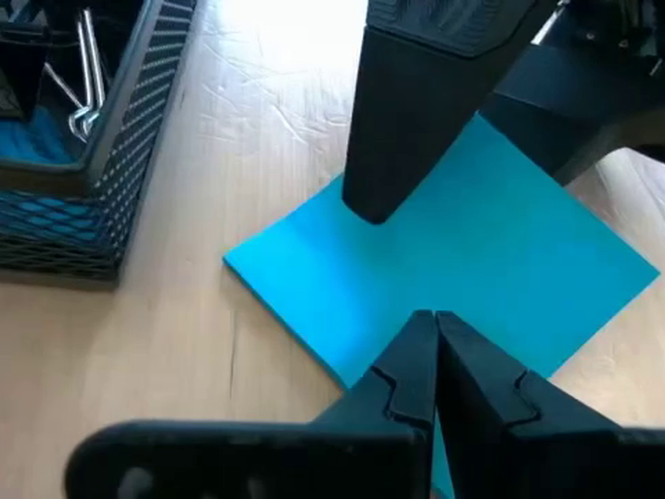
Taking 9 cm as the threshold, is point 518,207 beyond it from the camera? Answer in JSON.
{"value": true}
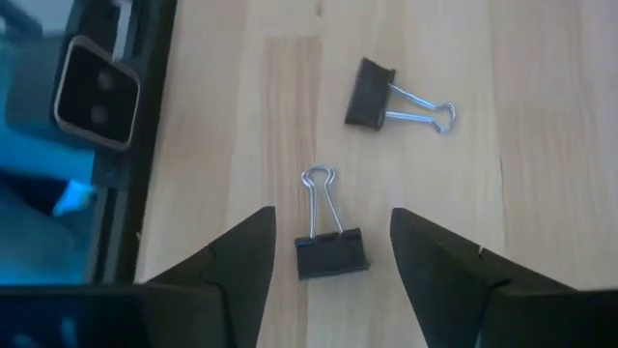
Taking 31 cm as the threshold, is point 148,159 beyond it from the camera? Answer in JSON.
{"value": false}
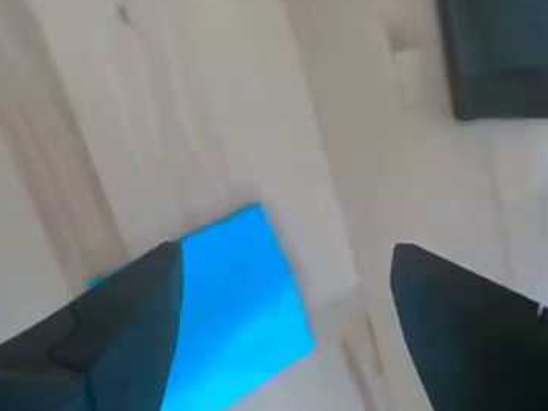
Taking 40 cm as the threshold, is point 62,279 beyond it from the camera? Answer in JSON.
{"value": false}
